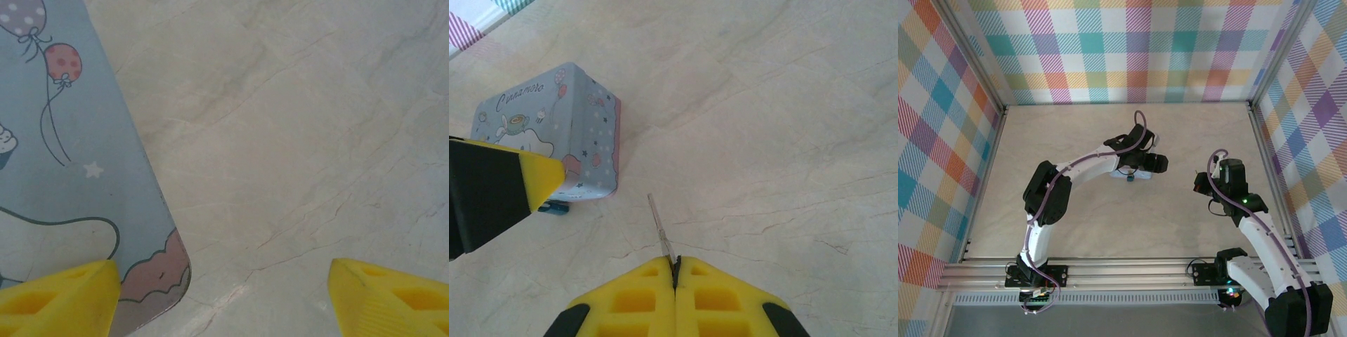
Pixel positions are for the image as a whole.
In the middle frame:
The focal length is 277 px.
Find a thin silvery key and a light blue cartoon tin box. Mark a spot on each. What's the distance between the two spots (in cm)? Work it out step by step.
Thin silvery key: at (659, 228), depth ~ 26.6 cm
Light blue cartoon tin box: at (547, 126), depth ~ 26.6 cm
Offset across the image ~ 14.7 cm
Depth offset = 26.6 - 26.6 = 0.0 cm
Total distance = sqrt(offset across the image**2 + depth offset**2) = sqrt(14.7**2 + 0.0**2) = 14.7 cm
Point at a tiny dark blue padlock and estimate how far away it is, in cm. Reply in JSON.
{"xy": [554, 208], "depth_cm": 31.4}
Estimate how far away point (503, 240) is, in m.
0.375
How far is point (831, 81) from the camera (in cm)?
22.5
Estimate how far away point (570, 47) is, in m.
0.413
